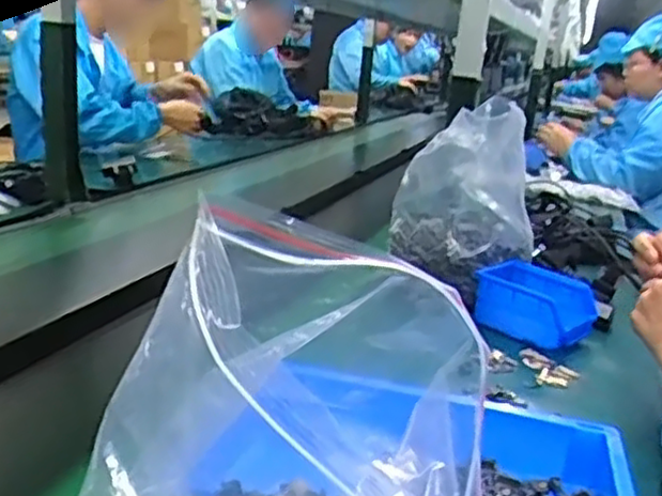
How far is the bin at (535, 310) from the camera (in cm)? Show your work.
Opposite edges: (476, 274), (597, 315)
True size ≈ 16.7 cm
Apparent size = √((597 - 476)² + (315 - 274)²) = 128 px
Focal length ≈ 770 px
Depth = focal length × true size / apparent size = 770 × 16.7 / 128 = 100.5 cm
